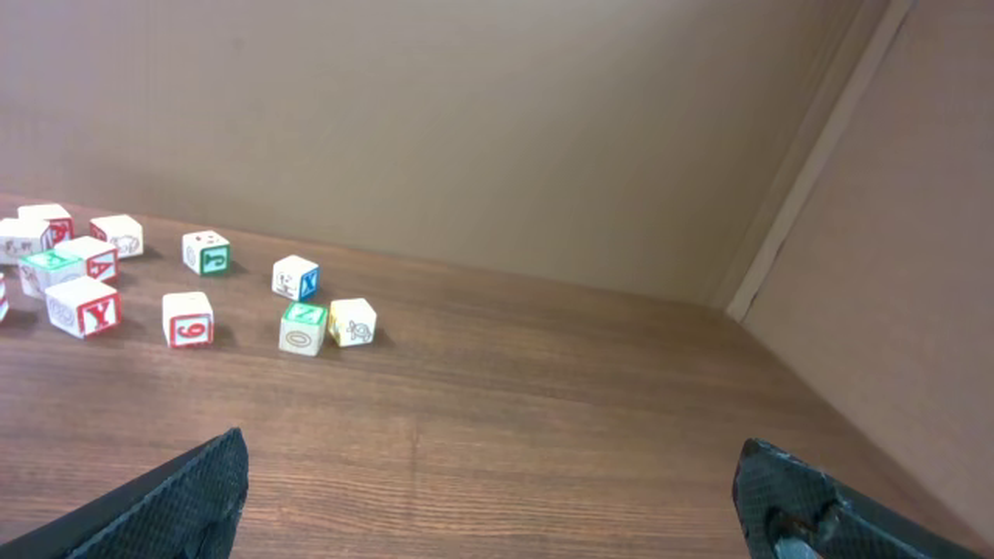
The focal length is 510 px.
[request] Measure the width of the green-faced cube near (305, 317) from the image. Answer in metres. Round it. Return JSON.
[reply] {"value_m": 0.03}
[request] the depth at the white cube near (81, 300)? Answer in metres. Round it. Return JSON.
[reply] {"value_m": 0.35}
[request] How far back from the lens is the green-faced cube near (305, 317)? Answer in metres. Round it. Return JSON.
[reply] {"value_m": 0.40}
